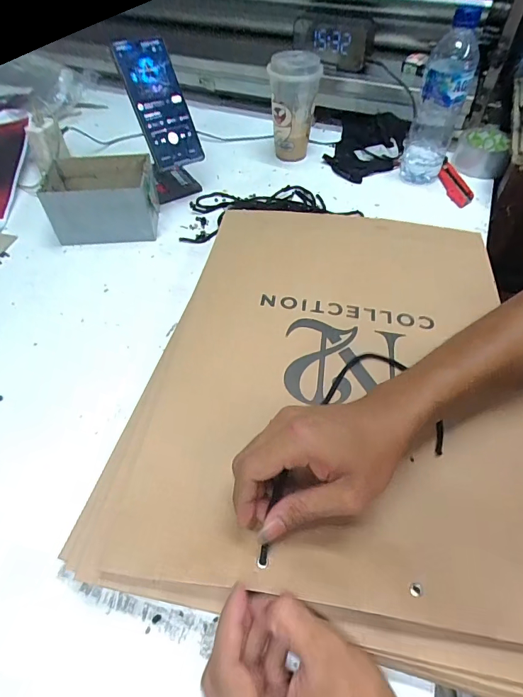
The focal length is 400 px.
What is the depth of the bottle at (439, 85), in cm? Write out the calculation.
Opposite edges: (473, 6), (414, 184)
Real size ≈ 28.0 cm
Apparent size = sqrt((473 - 414)^2 + (184 - 6)^2) = 188 px
Distance from the camera = focal length * real size / apparent size = 400 * 28.0 / 188 = 59.6 cm
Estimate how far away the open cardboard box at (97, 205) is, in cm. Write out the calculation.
Opposite edges: (38, 200), (158, 200)
Real size ≈ 17.3 cm
Apparent size = 158 - 38 = 120 px
Distance from the camera = focal length * real size / apparent size = 400 * 17.3 / 120 = 57.7 cm
